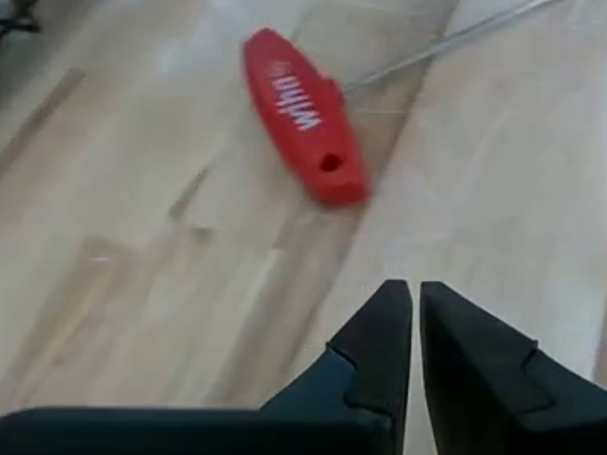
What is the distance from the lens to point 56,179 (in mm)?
207

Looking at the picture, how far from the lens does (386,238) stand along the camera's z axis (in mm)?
154

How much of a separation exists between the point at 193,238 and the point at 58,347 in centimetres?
5.0

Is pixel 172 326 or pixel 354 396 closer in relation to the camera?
pixel 354 396

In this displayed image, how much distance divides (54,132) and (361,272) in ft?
0.464

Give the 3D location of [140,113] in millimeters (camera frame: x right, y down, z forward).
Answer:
(-61, -43, 213)

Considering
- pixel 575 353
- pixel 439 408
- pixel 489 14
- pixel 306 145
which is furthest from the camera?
pixel 489 14

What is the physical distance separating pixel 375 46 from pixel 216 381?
126 millimetres

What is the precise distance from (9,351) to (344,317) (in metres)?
0.103

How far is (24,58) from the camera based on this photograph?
0.255 metres

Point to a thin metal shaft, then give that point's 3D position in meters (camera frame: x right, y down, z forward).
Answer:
[474, 27], at (0.061, -0.071, 0.186)

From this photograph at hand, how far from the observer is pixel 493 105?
0.167 m

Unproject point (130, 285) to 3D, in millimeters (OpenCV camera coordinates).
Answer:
(-52, 18, 173)

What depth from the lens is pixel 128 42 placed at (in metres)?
0.238

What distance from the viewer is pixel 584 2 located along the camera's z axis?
0.177 meters

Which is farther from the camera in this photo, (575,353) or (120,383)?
(120,383)

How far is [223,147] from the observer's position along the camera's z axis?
0.629ft

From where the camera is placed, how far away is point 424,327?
0.092 meters
